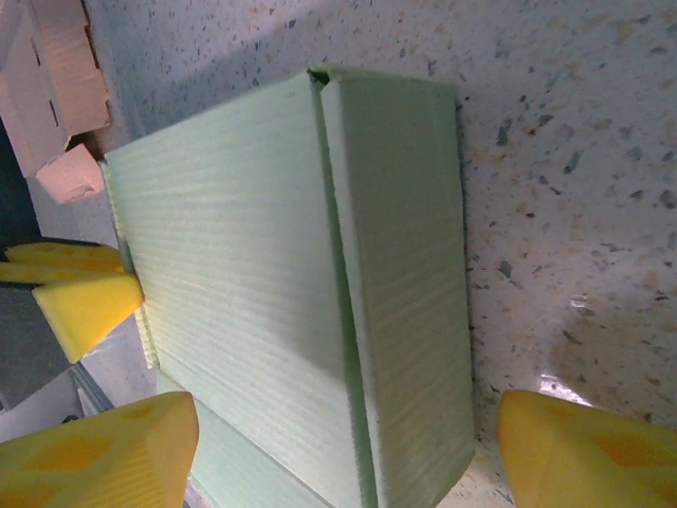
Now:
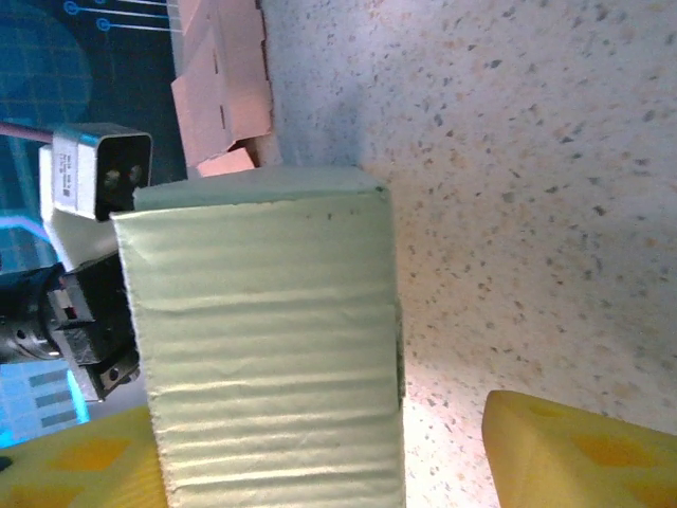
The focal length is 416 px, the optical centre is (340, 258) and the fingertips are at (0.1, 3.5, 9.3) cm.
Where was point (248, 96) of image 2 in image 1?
[78, 87]
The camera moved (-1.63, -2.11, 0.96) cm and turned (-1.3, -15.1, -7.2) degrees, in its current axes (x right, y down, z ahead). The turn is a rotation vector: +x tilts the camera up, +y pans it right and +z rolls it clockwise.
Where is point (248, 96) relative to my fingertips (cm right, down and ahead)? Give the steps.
Match in image 1: (78, 87)
Lens distortion: small
Without the rotation = (78, 87) rotated by (1.3, 15.1, 7.2) degrees = (231, 73)
Shift in y = 73 - 96 = -23 px
Pixels from centre = 73 - 258 = -185 px
Depth = (focal length * move down - pixels from centre * move ahead) / shift = (416 * (-2.11) - (-185) * 0.96) / (-23) = (-877.76 - (-177.6)) / (-23) = -700.16 / (-23) = 30.4 cm
Right of the camera = (x - centre x) * depth / focal length = (248 - 340) * 30.4 / 416 = -6.7 cm
Down from the camera = (y - centre y) * depth / focal length = (96 - 258) * 30.4 / 416 = -11.8 cm
From the fingertips = (right, down, depth) - fingertips = (-6.7, -11.8, 30.4) - (0.1, 3.5, 9.3) = (-6.8, -15.3, 21.1) cm
Would closing now pinch that exact spot? no
